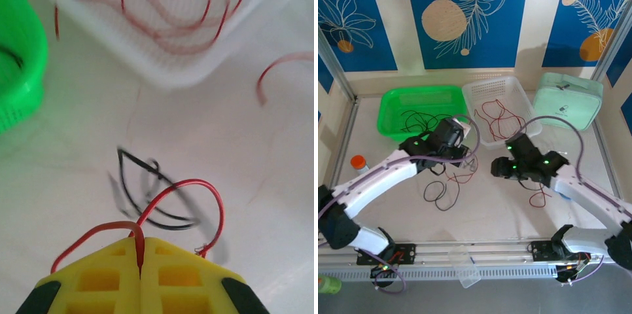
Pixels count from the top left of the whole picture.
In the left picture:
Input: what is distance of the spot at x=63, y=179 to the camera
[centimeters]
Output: It's roughly 28.7 cm from the lens.
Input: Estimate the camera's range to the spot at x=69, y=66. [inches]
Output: Roughly 12.5 in.
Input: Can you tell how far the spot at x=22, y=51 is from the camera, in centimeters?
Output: Roughly 30.4 cm from the viewpoint.
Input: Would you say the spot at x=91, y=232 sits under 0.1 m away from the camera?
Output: No.
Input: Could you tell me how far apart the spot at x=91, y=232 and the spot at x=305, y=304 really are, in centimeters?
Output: Around 23.2 cm.
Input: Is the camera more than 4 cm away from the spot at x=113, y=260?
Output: Yes.
